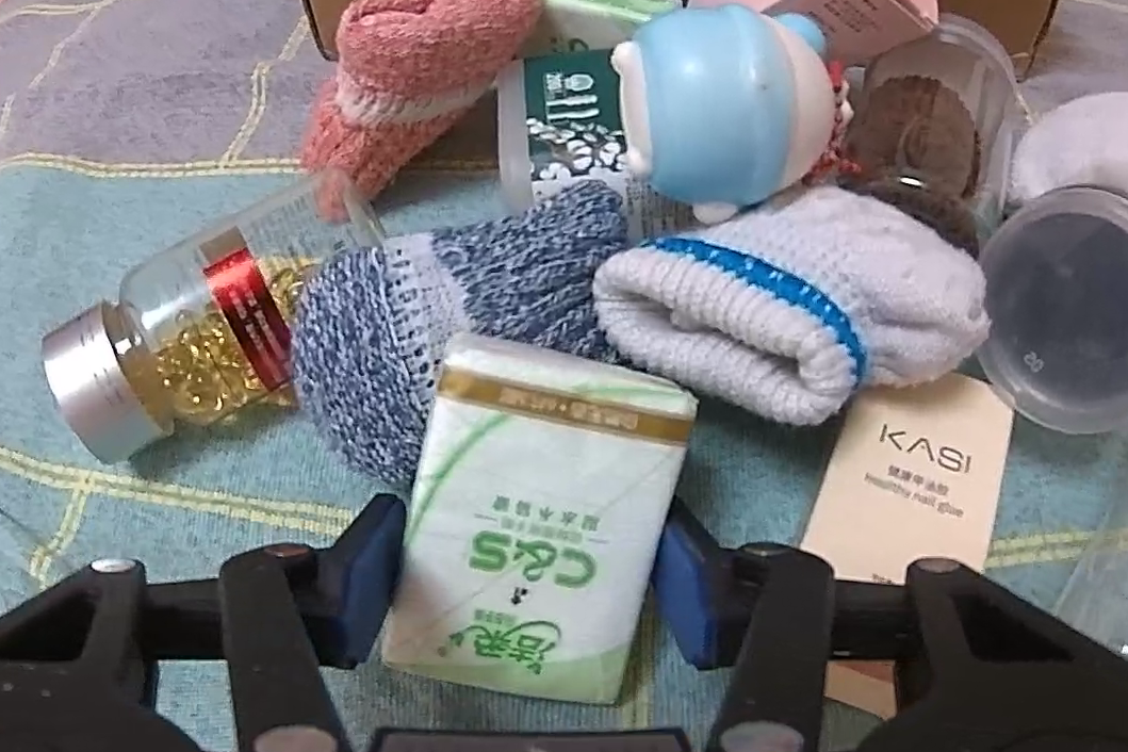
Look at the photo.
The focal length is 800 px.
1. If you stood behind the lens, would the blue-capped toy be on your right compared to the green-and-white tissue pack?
yes
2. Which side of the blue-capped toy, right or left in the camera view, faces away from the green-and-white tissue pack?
right
